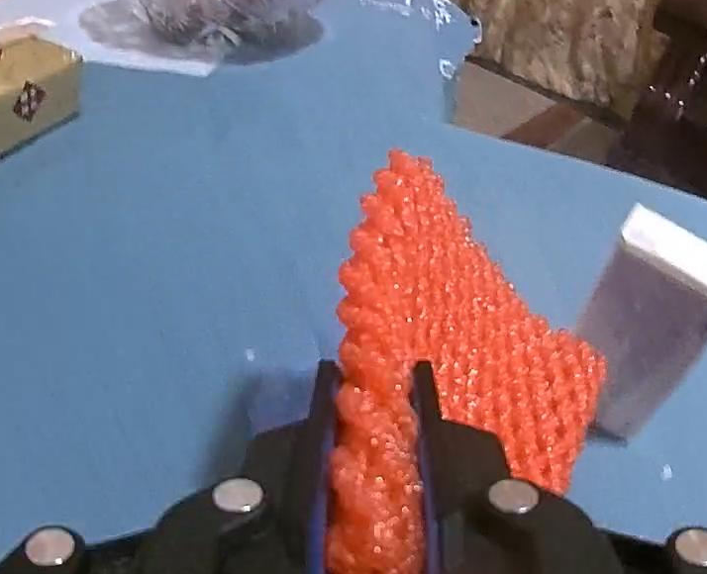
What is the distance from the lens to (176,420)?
0.820ft

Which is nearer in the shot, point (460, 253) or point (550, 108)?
point (460, 253)

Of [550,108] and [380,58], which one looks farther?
[550,108]

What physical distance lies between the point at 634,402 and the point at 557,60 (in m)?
2.094

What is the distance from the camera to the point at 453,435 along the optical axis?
3.84 inches

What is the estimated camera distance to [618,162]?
126.9cm

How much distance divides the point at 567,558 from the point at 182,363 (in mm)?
233

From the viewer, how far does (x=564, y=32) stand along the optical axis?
198.0 cm

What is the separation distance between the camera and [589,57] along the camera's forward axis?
197.7 centimetres

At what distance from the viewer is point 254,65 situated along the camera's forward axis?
0.532 meters

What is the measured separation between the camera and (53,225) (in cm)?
32.8

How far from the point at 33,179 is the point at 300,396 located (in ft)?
0.775

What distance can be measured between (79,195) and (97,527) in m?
0.221

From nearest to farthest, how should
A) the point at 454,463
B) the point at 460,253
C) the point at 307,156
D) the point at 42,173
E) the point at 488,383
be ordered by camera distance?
the point at 454,463, the point at 488,383, the point at 460,253, the point at 42,173, the point at 307,156

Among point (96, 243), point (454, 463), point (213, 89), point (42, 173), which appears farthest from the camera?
point (213, 89)

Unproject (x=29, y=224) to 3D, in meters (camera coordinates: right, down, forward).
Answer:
(-0.193, -0.034, 0.324)

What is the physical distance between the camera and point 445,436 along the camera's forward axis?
9.7cm

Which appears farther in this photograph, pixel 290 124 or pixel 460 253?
pixel 290 124

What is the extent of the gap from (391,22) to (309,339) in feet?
1.831

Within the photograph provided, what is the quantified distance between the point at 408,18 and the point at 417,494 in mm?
761

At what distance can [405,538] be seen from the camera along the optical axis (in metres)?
0.087

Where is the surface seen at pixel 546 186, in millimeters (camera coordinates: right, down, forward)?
(143, -74, 434)

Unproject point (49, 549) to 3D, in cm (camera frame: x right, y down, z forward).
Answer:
(-3.8, 3.4, 6.5)
